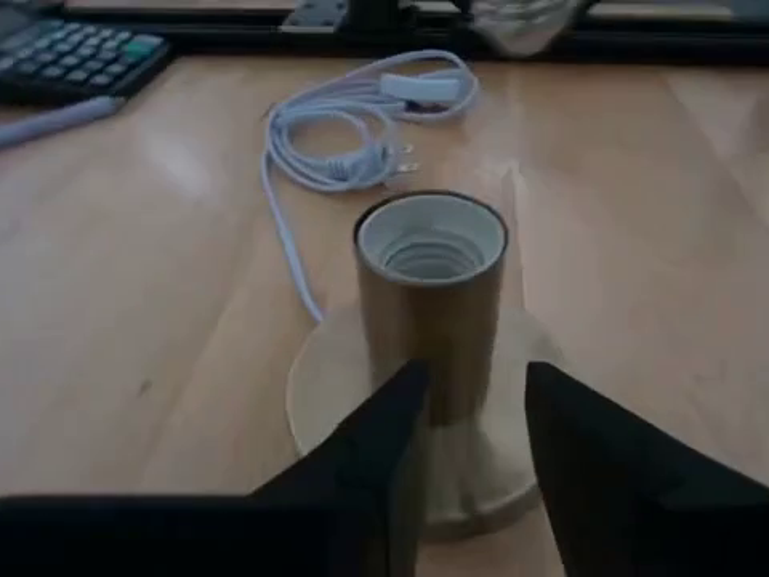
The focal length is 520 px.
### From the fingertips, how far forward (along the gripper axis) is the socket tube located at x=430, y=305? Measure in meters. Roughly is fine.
That'd be 0.01 meters.

